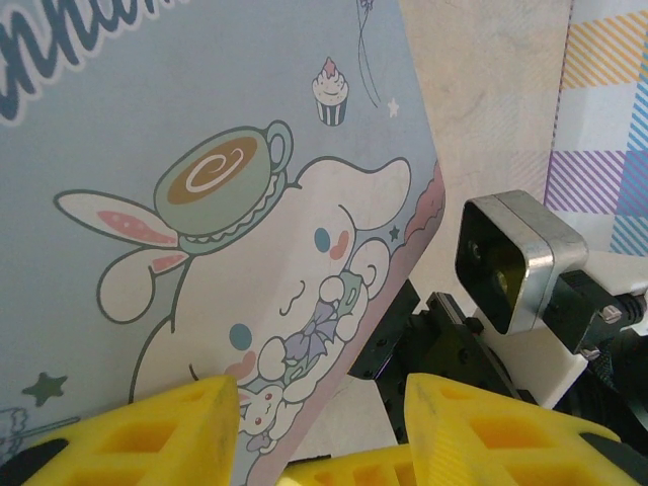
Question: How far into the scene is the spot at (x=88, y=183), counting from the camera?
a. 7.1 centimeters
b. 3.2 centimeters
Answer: a

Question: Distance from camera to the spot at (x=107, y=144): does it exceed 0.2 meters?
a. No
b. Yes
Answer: a

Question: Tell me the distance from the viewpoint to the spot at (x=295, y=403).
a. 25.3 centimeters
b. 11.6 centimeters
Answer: b

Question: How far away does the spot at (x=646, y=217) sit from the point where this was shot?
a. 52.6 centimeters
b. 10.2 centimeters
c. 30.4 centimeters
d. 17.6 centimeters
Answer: a

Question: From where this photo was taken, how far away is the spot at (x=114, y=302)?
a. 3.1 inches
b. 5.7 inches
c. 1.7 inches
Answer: a

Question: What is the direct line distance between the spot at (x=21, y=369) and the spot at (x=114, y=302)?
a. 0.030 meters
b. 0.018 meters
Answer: b

